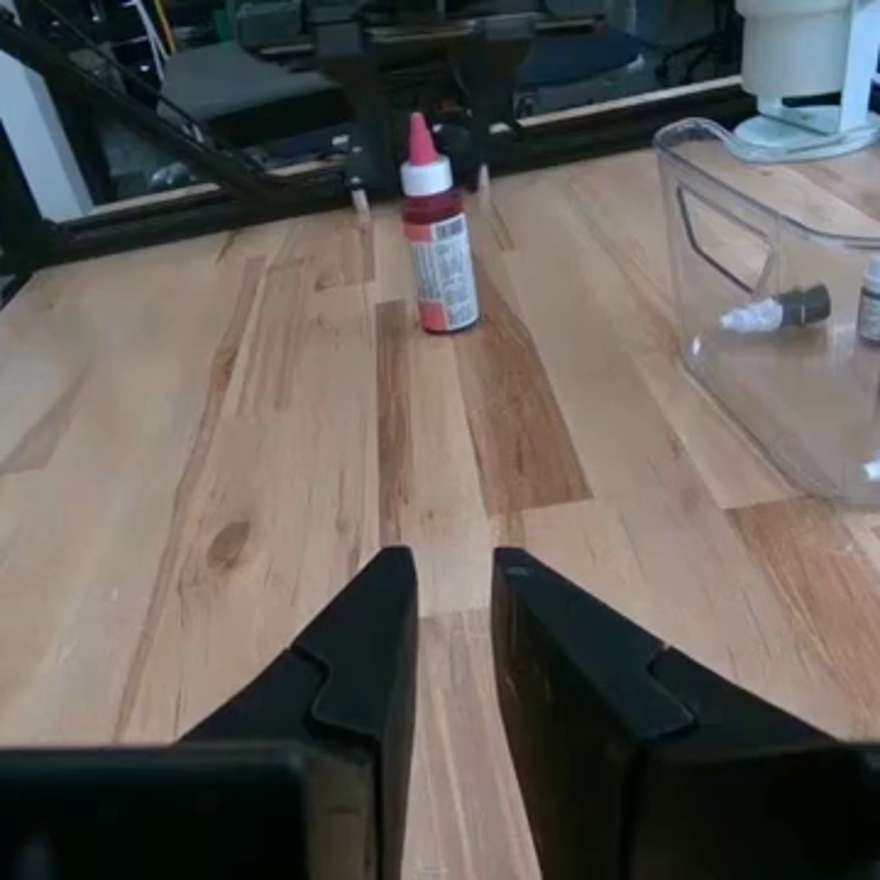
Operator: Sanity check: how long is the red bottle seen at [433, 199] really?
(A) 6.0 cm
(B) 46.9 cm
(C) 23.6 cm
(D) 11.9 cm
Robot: D
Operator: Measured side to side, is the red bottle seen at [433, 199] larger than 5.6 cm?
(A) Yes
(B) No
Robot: B
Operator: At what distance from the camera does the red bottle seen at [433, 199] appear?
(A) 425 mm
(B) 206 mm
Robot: A
